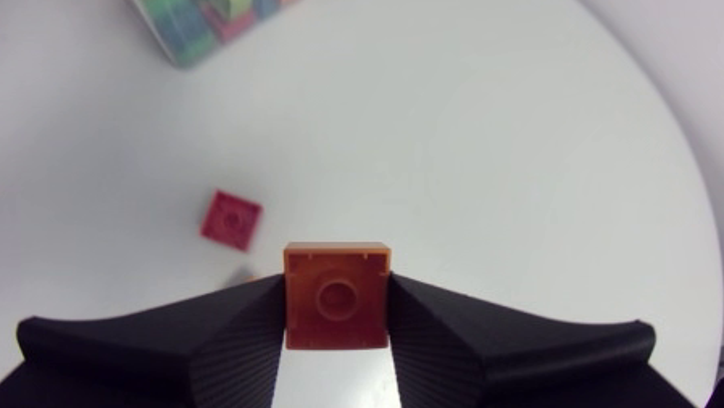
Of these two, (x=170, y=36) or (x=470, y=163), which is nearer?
(x=170, y=36)

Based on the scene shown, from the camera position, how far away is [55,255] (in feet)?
0.664

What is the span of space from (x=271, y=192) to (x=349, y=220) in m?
0.056

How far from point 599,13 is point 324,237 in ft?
1.561

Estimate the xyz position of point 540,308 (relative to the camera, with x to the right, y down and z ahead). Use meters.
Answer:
(0.146, 0.086, 0.266)

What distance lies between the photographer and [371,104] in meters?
0.275

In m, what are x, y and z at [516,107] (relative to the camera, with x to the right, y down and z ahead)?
(0.141, -0.086, 0.303)

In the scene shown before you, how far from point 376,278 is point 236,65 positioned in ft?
0.750

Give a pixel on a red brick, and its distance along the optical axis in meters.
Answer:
(229,216), 0.219 meters

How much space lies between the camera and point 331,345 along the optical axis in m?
0.104

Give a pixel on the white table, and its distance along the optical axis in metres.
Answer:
(534, 157), 0.294 metres

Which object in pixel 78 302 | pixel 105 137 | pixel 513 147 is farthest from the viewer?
pixel 513 147

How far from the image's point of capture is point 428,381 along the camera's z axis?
6.7 cm

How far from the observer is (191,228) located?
0.230 meters

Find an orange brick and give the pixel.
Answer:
(336, 310)

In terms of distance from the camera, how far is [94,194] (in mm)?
218

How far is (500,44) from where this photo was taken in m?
0.319

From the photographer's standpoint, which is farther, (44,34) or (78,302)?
(44,34)

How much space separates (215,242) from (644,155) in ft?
1.463

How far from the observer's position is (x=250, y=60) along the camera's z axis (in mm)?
265
